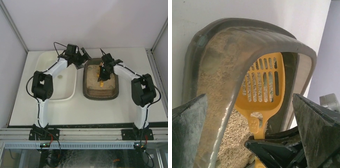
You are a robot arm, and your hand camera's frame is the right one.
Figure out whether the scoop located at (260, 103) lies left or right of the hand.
right
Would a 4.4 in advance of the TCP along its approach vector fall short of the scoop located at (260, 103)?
no
